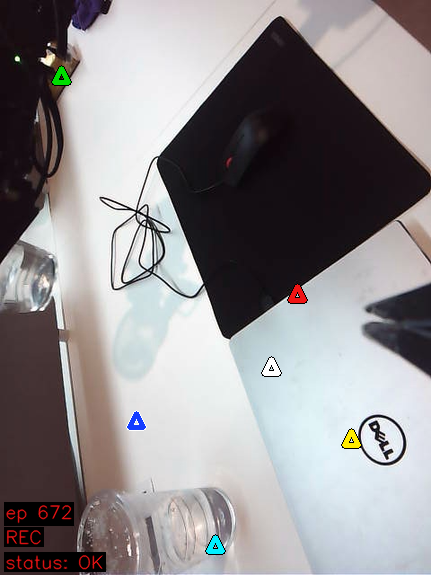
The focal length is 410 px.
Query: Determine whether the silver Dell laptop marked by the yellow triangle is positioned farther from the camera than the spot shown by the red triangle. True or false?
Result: false
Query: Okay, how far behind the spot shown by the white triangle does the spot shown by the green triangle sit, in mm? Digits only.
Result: 584
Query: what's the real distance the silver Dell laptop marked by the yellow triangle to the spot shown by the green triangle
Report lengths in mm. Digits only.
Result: 1056
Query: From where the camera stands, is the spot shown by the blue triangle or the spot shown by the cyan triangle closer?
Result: spot shown by the cyan triangle
